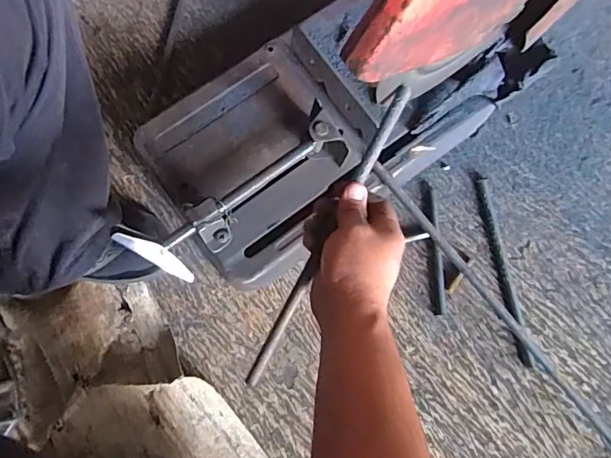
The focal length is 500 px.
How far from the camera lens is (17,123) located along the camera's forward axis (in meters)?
0.355

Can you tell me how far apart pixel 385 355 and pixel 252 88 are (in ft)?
1.436

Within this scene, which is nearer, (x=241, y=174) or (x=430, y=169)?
(x=241, y=174)

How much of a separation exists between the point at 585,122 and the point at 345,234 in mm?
550

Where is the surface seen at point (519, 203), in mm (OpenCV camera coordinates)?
(301, -36, 725)

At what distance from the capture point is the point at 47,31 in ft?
1.129

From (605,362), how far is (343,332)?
0.500 m

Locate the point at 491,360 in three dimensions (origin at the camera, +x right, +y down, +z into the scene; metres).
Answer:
(0.245, 0.174, 0.677)

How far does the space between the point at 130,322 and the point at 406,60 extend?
49.9 centimetres

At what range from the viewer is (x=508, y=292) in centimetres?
69.8

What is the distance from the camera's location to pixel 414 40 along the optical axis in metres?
0.290

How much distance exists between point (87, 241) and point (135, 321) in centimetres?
13.0

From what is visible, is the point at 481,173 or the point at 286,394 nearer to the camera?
the point at 286,394

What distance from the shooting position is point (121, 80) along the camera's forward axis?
0.723m

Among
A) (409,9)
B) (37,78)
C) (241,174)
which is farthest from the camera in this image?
(241,174)

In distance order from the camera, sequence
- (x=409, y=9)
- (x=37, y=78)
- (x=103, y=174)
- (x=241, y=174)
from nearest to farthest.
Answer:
(x=409, y=9), (x=37, y=78), (x=103, y=174), (x=241, y=174)

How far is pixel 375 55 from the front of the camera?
285 mm

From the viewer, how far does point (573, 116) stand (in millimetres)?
760

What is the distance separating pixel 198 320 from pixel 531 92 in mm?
589

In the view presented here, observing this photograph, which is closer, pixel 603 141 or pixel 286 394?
pixel 286 394

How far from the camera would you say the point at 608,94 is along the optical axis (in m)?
0.770

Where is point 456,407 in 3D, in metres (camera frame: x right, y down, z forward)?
(0.194, 0.232, 0.662)

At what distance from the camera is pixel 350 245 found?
0.385 meters
